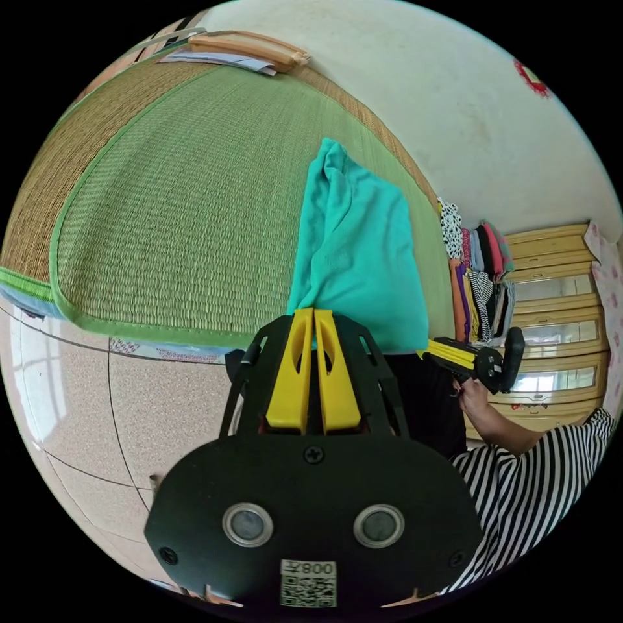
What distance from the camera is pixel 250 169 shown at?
19.4 centimetres

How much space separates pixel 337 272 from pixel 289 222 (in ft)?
0.309

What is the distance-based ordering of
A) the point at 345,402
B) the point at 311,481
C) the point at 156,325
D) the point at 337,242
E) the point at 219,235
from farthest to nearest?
1. the point at 337,242
2. the point at 219,235
3. the point at 156,325
4. the point at 345,402
5. the point at 311,481

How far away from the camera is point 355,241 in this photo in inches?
9.87

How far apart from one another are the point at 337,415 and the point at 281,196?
265mm

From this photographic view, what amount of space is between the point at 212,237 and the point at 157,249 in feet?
0.196

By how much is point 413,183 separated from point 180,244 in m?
0.920

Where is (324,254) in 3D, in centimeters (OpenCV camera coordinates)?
(1.2, -7.8, 22.0)

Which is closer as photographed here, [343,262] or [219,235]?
[219,235]

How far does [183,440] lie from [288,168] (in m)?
0.995

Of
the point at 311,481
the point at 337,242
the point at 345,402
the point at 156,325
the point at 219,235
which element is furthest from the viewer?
the point at 337,242

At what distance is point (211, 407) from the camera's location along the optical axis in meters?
0.662

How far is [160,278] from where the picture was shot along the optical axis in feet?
0.433

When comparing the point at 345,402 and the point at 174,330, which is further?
the point at 174,330

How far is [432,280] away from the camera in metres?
0.575

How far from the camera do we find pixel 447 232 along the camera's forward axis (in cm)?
83.8

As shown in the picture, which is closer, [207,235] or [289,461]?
[289,461]

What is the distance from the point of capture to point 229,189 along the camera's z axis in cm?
17.7

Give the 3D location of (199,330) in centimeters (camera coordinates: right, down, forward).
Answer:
(-10.9, 1.2, 15.2)

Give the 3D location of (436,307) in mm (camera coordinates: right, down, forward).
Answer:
(444, -35, 582)

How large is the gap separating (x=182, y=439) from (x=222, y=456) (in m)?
0.892

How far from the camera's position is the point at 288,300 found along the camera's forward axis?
0.700 feet

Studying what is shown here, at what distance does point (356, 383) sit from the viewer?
75 mm
